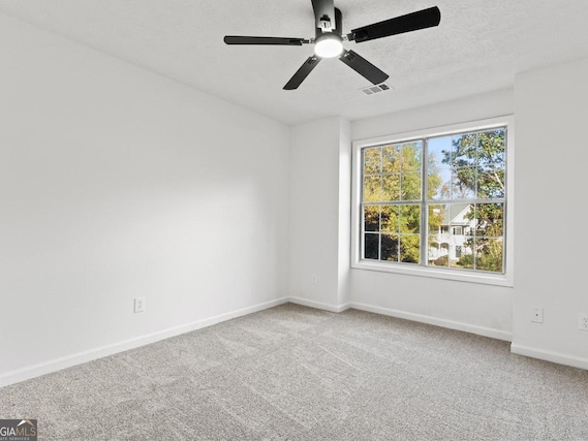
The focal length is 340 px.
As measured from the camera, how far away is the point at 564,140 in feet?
8.98

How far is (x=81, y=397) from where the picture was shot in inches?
87.2

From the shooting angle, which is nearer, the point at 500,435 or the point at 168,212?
the point at 500,435

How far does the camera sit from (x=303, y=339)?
327 centimetres

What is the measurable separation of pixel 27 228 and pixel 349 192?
3338 millimetres

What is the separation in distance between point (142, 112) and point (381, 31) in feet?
7.32

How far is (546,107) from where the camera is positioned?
283cm

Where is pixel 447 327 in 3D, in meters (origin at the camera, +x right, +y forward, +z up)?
(1.67, 3.62, -1.17)

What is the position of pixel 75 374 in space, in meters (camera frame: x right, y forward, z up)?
(-1.60, 2.51, -1.13)

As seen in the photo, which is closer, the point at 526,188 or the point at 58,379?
the point at 58,379

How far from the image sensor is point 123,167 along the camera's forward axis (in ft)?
9.73

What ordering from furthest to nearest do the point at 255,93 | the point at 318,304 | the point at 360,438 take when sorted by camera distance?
1. the point at 318,304
2. the point at 255,93
3. the point at 360,438

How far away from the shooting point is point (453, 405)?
2124 millimetres

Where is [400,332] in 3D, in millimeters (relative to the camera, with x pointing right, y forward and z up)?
(1108, 3476, -1160)

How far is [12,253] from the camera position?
237 cm

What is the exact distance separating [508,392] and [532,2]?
2525 millimetres

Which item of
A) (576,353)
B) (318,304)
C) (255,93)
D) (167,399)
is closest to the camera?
(167,399)

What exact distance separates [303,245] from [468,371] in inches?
98.0

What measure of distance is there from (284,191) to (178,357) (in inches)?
100

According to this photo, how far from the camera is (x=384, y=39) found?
252 centimetres

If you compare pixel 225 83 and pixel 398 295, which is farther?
pixel 398 295

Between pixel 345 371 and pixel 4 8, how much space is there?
3.48 meters

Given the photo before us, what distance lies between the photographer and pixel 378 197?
435 cm
